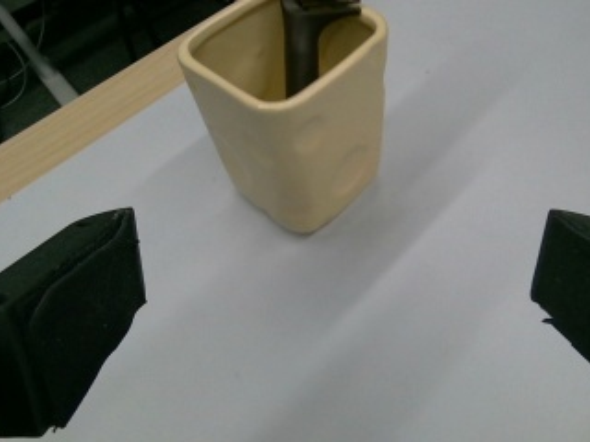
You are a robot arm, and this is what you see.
Check whether the distance from the camera to the surface at [281, 409] is below 30 cm. Yes or no?
Yes
Is the surface at [450, 133] farther from the camera than the surface at [487, 302], or is it the other way around?
The surface at [450, 133].
Is it the surface at [229, 102] or the surface at [198, 133] that's closer to the camera?
The surface at [229, 102] is nearer the lens.
In this image, which is closer: the surface at [279, 172] or the surface at [83, 302]?
The surface at [83, 302] is the nearer one.
